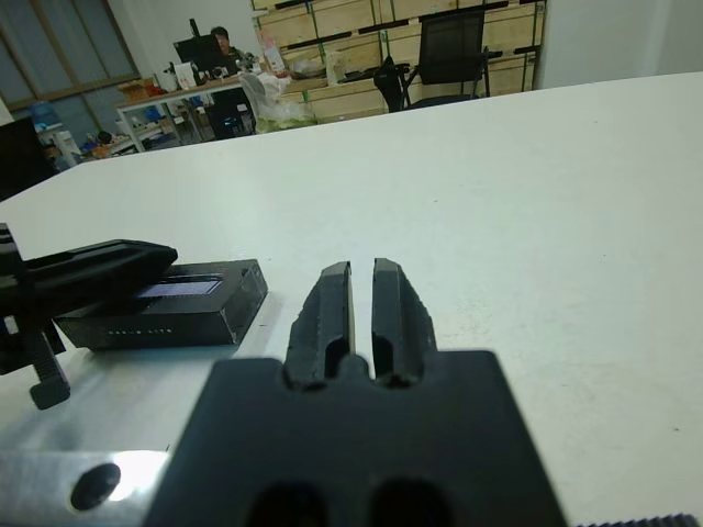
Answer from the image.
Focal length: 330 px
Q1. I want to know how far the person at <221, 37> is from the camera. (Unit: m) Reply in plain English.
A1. The depth of the person at <221, 37> is 3.07 m.

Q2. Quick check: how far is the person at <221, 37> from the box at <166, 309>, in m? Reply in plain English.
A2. The distance from the person at <221, 37> to the box at <166, 309> is 3.91 m.

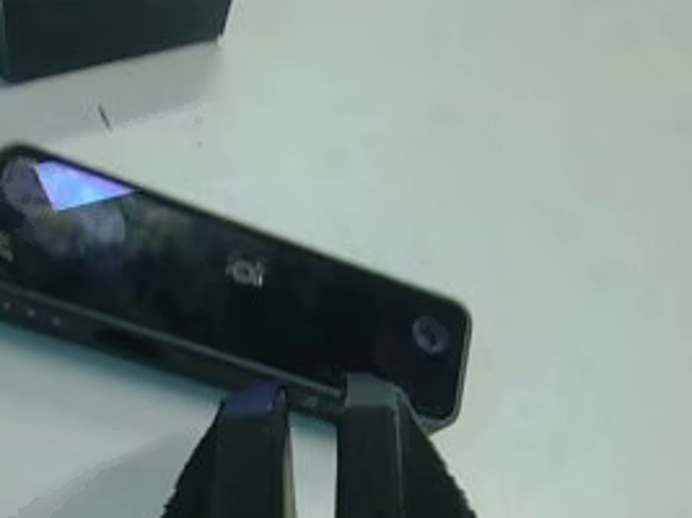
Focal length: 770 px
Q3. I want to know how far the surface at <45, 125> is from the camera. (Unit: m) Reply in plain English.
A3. The depth of the surface at <45, 125> is 0.16 m.

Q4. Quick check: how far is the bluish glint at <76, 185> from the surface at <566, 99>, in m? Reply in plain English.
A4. The distance from the bluish glint at <76, 185> to the surface at <566, 99> is 0.13 m.

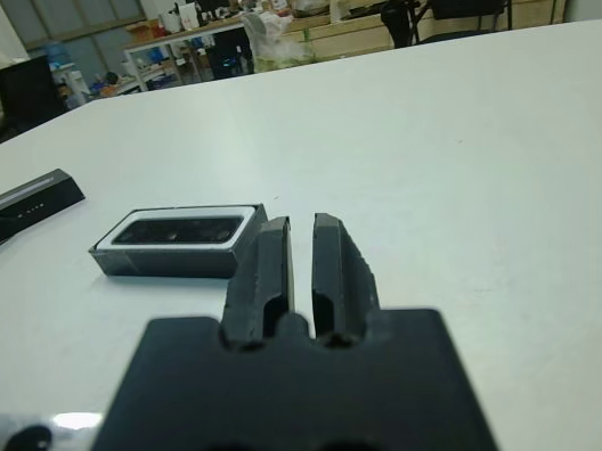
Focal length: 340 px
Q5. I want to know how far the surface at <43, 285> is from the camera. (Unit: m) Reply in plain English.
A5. The depth of the surface at <43, 285> is 0.23 m.

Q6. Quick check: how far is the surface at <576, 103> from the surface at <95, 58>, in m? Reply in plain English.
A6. The distance from the surface at <576, 103> to the surface at <95, 58> is 4.88 m.

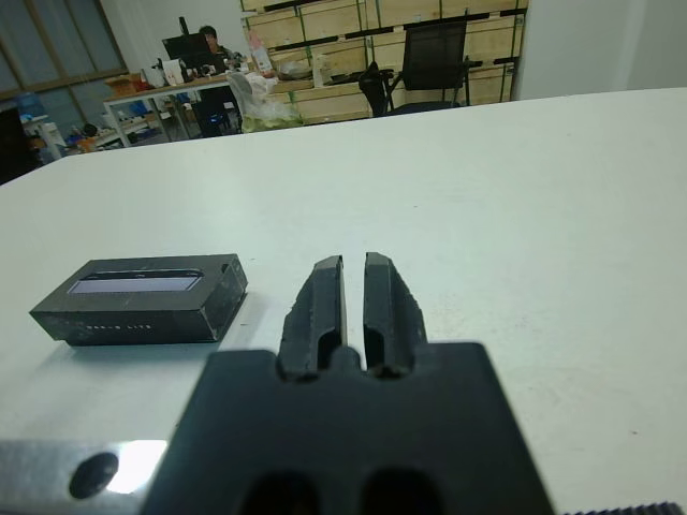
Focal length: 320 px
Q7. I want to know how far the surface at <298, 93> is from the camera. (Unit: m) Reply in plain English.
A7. The depth of the surface at <298, 93> is 2.47 m.

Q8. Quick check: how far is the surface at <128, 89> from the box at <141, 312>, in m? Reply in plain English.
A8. The distance from the surface at <128, 89> to the box at <141, 312> is 3.87 m.

